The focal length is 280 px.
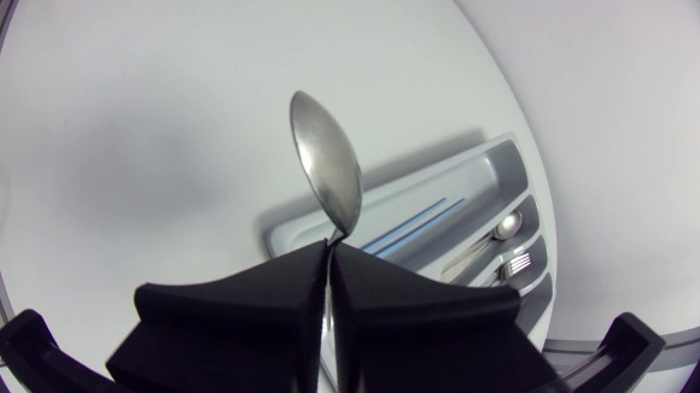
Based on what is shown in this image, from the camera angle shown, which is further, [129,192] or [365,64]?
[365,64]

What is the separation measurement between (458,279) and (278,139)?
10.30 inches

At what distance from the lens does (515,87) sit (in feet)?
1.655

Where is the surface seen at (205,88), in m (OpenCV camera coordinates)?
(-0.137, -0.102, 0.221)

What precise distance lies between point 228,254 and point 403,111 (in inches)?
10.10

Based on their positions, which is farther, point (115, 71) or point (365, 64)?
point (365, 64)

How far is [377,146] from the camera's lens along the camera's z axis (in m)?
0.296

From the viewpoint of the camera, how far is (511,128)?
17.92 inches

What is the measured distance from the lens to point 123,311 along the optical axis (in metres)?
0.155

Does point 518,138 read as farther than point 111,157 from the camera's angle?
Yes

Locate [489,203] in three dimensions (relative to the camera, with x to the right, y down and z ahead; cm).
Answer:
(19.4, 1.2, 34.8)

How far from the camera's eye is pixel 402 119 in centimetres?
32.2

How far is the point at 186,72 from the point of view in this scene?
0.213 metres

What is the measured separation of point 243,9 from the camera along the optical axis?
0.253m

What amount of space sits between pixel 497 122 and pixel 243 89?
0.422 m

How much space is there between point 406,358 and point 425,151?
12.13 inches

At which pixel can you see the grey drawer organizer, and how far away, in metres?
(502, 154), 0.362 metres

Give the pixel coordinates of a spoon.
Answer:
(325, 170)

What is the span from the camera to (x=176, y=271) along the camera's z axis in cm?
18.6
